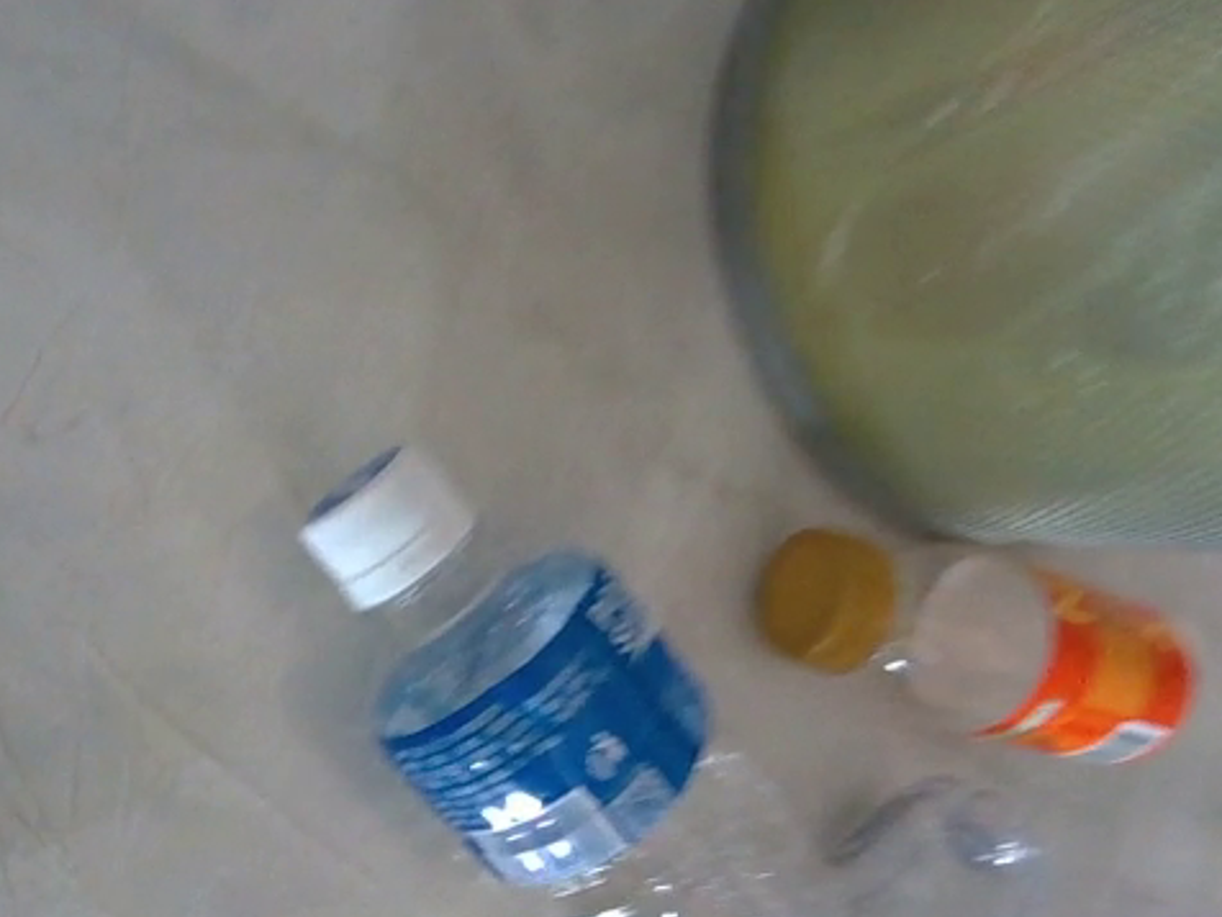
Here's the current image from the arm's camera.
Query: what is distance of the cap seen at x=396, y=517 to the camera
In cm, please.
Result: Approximately 19.4 centimetres
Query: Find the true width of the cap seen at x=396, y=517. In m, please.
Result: Approximately 0.031 metres
